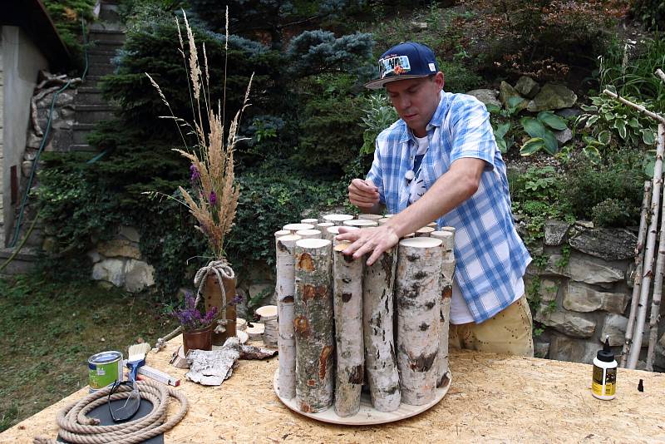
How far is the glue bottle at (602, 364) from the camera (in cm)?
176.9
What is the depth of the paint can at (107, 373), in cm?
191.5
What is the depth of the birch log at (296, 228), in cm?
203.1
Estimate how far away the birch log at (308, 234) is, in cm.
185.3
